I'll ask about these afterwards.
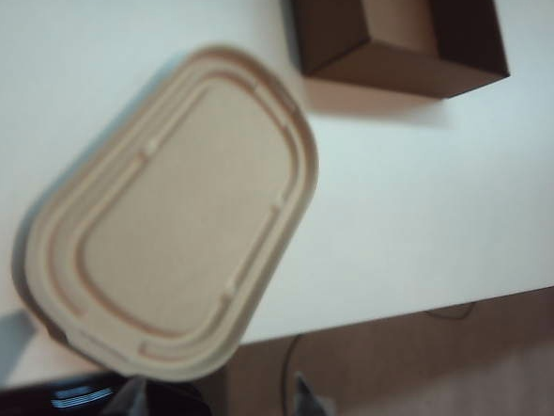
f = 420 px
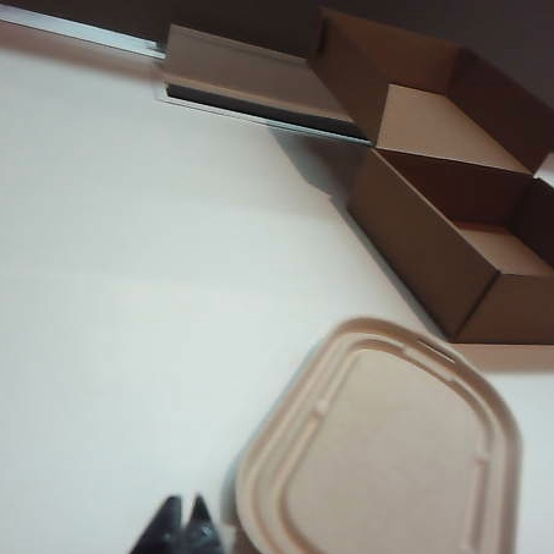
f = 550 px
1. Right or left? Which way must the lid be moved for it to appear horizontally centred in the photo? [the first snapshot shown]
right
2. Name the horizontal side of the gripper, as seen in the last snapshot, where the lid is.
right
